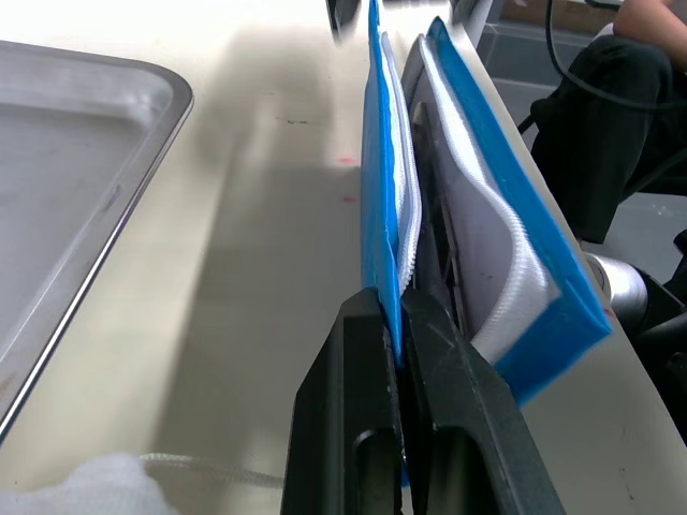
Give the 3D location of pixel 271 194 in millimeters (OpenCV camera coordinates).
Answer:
(-38, -33, 216)

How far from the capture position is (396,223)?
0.097m

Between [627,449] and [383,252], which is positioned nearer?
[383,252]

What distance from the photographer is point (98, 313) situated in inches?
6.23

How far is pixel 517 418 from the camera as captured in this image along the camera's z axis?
0.199ft

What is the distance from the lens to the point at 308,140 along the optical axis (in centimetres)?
25.4

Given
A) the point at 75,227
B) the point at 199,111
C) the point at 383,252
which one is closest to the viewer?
the point at 383,252

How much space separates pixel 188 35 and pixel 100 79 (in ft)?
0.374

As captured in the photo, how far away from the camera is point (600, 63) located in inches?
34.77

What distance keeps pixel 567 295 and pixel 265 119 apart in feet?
0.752

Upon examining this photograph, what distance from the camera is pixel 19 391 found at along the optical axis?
0.132m

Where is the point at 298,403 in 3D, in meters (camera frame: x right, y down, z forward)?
(-0.007, 0.022, 0.064)

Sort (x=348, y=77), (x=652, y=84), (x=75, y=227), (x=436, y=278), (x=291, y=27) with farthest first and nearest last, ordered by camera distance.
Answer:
(x=652, y=84)
(x=291, y=27)
(x=348, y=77)
(x=75, y=227)
(x=436, y=278)

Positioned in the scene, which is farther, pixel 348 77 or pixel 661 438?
pixel 348 77

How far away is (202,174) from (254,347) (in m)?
0.111

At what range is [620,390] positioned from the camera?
0.533ft

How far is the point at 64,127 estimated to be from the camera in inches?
9.51

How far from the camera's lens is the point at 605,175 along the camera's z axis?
2.815 feet

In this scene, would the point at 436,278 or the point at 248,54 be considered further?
the point at 248,54

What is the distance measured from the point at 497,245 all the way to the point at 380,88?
0.070 m

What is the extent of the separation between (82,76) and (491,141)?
0.839ft

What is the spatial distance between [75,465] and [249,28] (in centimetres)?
35.5

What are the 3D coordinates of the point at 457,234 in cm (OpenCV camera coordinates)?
(2.9, -0.6, 10.9)
